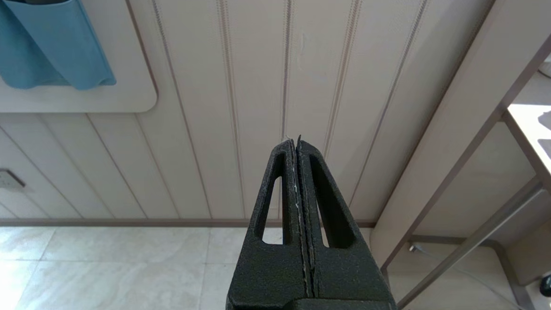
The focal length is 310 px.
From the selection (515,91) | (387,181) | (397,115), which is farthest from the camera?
(387,181)

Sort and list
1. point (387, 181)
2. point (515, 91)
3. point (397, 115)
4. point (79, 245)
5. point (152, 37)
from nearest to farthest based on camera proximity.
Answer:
point (515, 91), point (152, 37), point (397, 115), point (387, 181), point (79, 245)

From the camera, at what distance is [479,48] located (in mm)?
580

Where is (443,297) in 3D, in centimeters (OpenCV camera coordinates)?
(54.6, 46.4, 101.9)

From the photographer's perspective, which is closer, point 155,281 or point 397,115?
point 397,115

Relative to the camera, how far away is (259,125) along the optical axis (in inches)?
31.13

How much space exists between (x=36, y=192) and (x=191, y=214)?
50.9 centimetres

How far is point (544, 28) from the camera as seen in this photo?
0.425 meters

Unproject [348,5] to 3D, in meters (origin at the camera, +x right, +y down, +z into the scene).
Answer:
(0.131, -0.269, 0.567)

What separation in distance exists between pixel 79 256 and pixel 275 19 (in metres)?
1.048

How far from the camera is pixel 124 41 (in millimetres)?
597

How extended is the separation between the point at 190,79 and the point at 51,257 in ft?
2.965

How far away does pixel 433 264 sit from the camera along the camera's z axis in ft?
3.542

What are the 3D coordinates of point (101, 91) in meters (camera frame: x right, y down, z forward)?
(-0.388, -0.142, 0.685)

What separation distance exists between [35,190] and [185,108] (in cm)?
66.6

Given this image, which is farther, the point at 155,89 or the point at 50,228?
the point at 50,228

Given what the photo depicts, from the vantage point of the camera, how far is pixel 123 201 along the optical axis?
1042mm

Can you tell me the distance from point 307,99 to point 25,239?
3.843ft

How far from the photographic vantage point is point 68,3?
518mm

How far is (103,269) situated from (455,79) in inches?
46.27

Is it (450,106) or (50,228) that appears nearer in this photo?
(450,106)

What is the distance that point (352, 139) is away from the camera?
2.715ft

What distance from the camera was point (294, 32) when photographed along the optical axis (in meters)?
0.606
